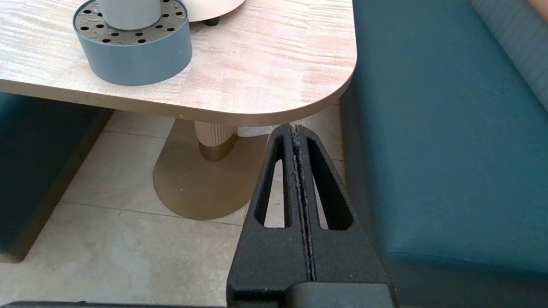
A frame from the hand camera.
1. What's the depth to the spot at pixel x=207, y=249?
roughly 0.962 meters
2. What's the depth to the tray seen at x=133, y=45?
roughly 0.296 meters
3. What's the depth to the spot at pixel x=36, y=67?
roughly 0.327 meters
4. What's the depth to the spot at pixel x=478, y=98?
roughly 0.824 meters
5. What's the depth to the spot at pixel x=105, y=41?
roughly 0.299 meters
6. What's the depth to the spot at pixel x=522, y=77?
roughly 0.906 meters
